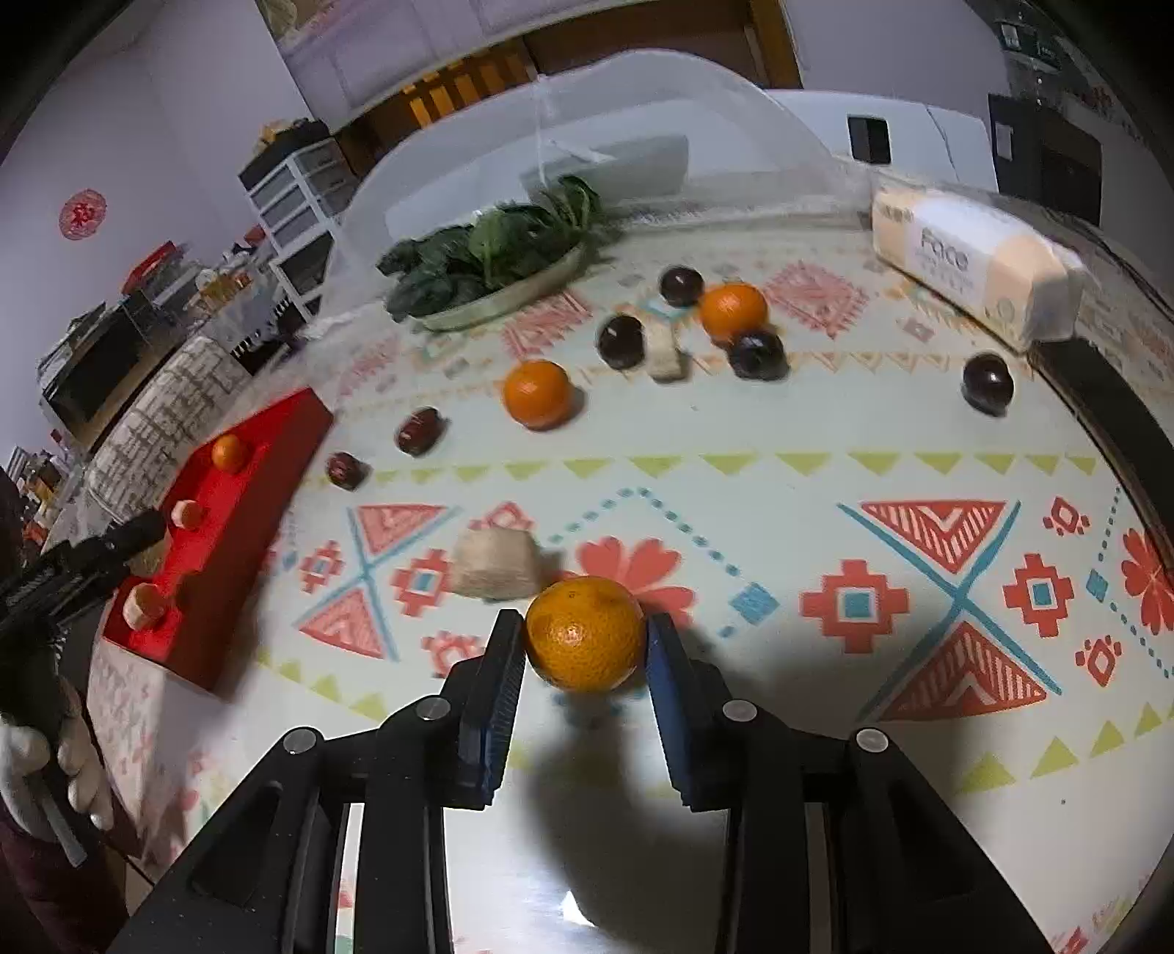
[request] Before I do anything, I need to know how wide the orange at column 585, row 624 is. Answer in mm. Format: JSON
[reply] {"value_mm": 30}
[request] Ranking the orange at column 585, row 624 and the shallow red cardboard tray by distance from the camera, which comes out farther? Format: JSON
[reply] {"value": "shallow red cardboard tray"}
